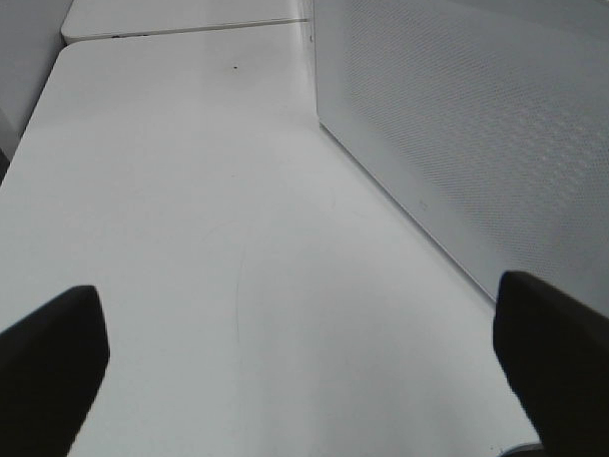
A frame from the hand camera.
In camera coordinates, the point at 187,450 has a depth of 34 cm.
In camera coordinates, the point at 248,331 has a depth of 39 cm.
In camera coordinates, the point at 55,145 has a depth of 55 cm.
